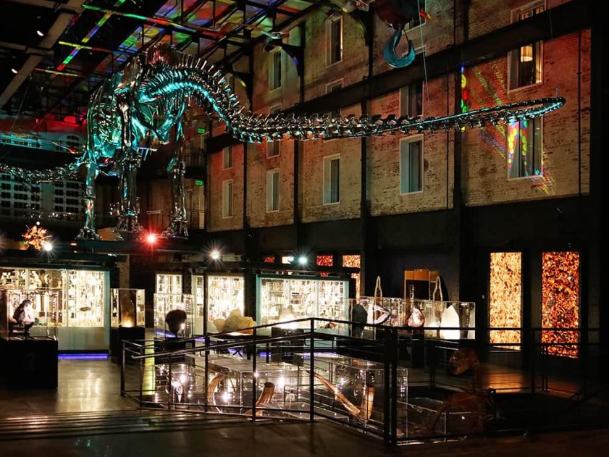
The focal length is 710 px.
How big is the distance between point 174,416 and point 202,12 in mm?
18568

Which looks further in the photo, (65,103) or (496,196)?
(65,103)

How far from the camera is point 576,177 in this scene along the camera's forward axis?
1478cm

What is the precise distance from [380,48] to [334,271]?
692 cm

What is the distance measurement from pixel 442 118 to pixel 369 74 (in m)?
13.3

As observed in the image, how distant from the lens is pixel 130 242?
46.4ft

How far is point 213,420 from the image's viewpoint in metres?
7.43

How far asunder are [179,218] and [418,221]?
938 centimetres

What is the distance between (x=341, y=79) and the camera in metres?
22.2

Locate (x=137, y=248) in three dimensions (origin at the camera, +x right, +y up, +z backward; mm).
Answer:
(-3615, -423, -15181)

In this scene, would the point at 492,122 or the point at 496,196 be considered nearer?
the point at 492,122

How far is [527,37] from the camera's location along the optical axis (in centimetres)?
1567

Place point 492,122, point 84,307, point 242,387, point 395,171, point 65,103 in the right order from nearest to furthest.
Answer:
1. point 492,122
2. point 242,387
3. point 84,307
4. point 395,171
5. point 65,103

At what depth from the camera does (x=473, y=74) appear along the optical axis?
1735 cm

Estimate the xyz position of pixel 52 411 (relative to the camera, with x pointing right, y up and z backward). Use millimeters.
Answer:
(-3465, -2520, -9637)

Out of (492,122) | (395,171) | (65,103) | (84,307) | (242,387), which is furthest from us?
(65,103)

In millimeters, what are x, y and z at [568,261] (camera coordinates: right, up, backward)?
(5605, -708, -15256)

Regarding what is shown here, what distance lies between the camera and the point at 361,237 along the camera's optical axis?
68.5 feet

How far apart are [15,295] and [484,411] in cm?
887

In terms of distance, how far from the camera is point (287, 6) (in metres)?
23.7

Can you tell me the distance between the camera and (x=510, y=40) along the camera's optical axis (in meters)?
16.1

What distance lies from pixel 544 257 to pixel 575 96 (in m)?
3.54

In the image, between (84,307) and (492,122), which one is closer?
(492,122)
